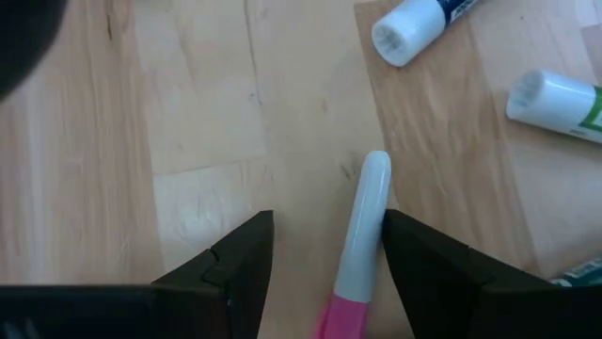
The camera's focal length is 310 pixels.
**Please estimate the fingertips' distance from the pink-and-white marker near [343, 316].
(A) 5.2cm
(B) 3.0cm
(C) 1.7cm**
(B) 3.0cm

